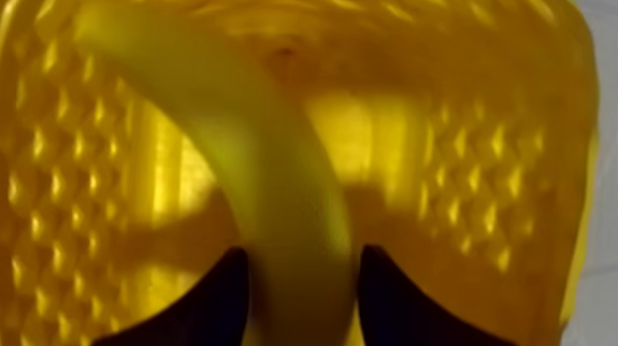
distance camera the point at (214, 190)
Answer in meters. 0.191 meters.
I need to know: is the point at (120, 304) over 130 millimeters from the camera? Yes.
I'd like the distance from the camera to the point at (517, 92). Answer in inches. 5.4 inches.
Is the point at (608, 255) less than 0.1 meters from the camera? No.
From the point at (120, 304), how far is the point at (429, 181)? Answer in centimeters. 15.5 centimeters.
